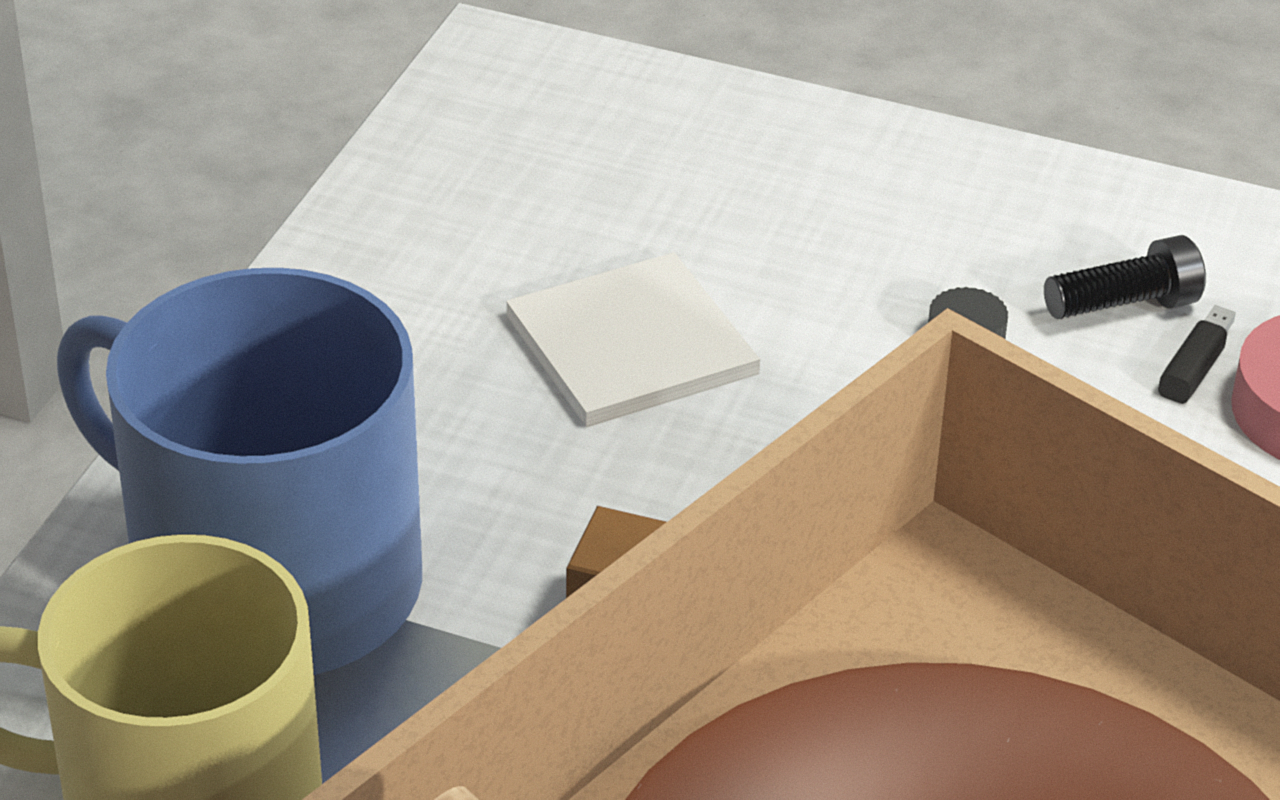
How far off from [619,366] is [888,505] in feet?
0.388

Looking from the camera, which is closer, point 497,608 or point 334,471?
point 334,471

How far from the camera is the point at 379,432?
0.844m

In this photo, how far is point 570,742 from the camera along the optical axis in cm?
83.2

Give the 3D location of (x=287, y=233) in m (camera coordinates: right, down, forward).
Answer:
(-0.128, -0.060, 1.055)

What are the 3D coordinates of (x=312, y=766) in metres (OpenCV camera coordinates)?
(-0.092, 0.103, 0.818)

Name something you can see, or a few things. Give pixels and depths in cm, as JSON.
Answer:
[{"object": "tile", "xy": [632, 339], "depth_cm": 100.1}, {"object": "bolt", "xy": [1132, 280], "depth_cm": 101.4}]

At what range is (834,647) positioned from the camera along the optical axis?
0.895 m

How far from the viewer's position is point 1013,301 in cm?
103.1

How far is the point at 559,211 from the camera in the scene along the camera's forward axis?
1.067m

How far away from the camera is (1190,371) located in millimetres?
986

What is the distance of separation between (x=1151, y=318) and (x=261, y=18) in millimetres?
1608

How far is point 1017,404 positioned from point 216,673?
25.7 centimetres

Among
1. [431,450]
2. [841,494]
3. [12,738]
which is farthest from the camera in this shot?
[431,450]

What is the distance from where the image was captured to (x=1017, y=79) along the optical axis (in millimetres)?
2468

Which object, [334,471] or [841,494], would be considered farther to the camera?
[841,494]

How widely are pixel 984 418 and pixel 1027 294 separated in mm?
135

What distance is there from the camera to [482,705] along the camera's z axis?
0.784 metres
